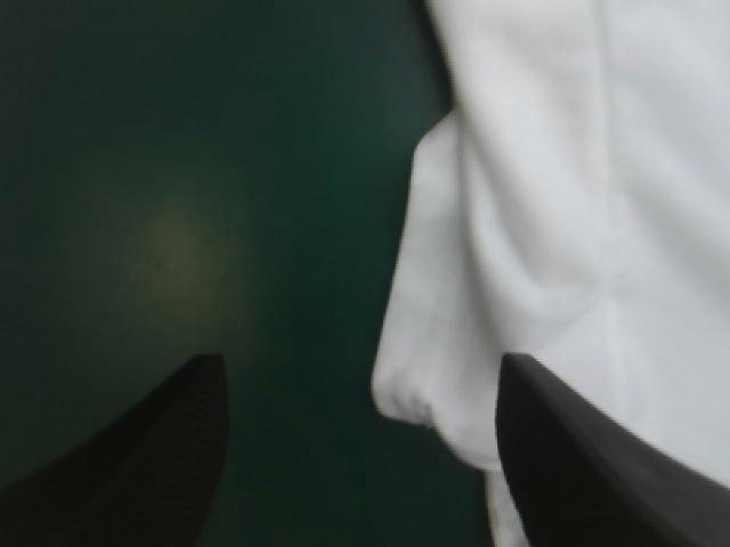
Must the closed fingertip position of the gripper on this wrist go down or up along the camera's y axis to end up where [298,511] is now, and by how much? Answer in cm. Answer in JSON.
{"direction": "down", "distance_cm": 6.5}

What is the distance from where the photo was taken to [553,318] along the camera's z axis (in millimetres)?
175

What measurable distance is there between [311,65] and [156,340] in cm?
11.1

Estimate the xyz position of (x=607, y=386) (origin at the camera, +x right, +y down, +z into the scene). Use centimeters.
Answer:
(7.4, 4.3, 17.2)

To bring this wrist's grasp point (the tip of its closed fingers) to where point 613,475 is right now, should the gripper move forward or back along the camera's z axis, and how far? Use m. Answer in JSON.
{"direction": "back", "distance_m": 0.046}

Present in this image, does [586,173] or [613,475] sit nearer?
[613,475]

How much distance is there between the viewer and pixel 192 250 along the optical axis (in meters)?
0.199

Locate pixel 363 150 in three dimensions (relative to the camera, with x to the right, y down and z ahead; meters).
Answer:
(0.001, -0.032, 0.191)

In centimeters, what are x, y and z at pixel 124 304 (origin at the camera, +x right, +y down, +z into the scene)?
(-8.4, 2.1, 20.3)

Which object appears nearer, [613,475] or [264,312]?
[613,475]

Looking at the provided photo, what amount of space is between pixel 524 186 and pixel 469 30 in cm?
5.3

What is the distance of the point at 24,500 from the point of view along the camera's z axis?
0.221ft

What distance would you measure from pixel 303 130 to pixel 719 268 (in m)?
0.132

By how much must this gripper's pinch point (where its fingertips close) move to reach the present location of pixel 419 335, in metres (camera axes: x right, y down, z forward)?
(0.018, -0.001, 0.071)

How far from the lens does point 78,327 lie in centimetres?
20.5

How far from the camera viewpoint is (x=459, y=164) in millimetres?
184

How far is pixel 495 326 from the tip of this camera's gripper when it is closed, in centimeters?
7.5

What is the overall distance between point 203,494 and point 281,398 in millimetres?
98

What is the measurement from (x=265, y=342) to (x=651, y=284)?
0.126 metres

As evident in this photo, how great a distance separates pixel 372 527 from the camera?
20.5 centimetres

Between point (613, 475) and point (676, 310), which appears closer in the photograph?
point (613, 475)

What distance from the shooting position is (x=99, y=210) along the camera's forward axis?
0.658 feet

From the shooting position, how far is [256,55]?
191 millimetres

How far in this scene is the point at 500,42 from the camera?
177mm

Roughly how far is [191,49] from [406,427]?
0.151 m
